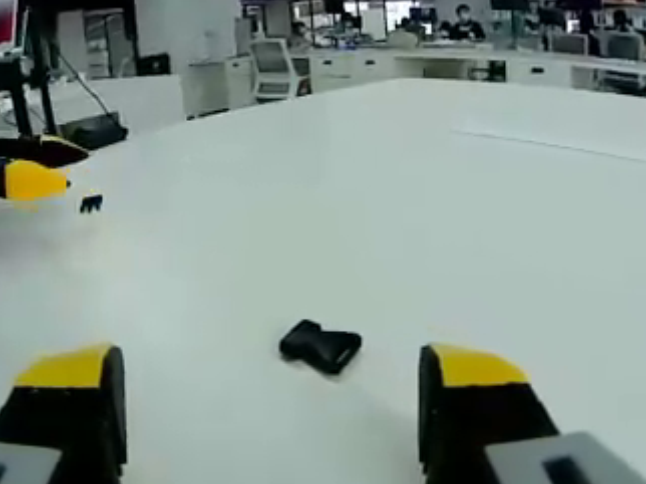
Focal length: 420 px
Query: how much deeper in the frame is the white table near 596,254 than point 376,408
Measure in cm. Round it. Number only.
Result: 10
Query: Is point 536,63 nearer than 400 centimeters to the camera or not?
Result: Yes
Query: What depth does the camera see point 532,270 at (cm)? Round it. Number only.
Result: 24
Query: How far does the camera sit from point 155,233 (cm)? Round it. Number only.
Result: 31
